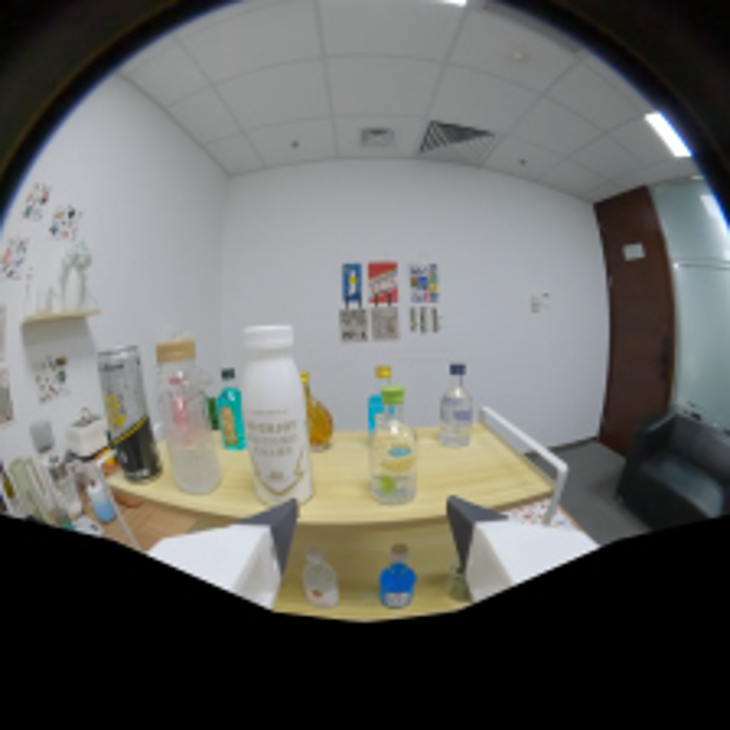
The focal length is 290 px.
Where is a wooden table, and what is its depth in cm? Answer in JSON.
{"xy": [490, 474], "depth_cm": 24.8}
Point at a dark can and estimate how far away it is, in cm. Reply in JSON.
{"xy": [125, 415], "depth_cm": 20.1}
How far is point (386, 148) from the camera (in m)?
1.671
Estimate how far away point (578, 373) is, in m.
2.110
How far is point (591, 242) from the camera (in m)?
1.922
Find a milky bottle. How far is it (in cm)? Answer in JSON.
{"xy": [278, 415], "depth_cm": 20.0}
